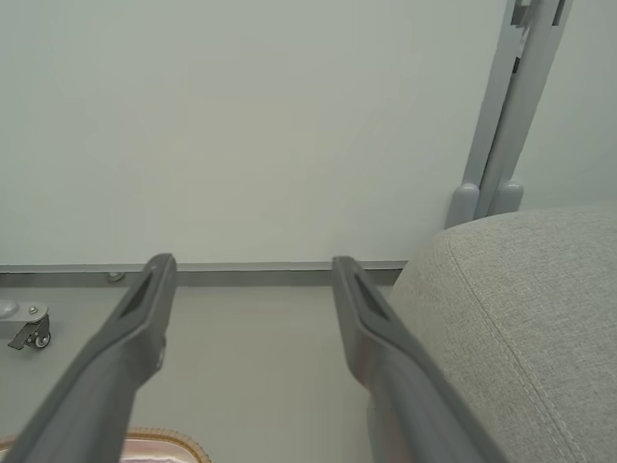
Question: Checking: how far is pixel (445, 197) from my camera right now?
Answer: around 68.4 cm

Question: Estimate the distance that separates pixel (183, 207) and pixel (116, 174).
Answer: around 12.4 cm

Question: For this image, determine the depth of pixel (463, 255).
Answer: around 37.5 cm

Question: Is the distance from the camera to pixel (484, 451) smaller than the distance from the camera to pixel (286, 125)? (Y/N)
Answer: Y

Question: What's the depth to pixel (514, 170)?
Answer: around 66.7 cm

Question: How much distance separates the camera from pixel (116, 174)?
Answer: around 61.3 cm

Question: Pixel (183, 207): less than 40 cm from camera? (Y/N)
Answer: N

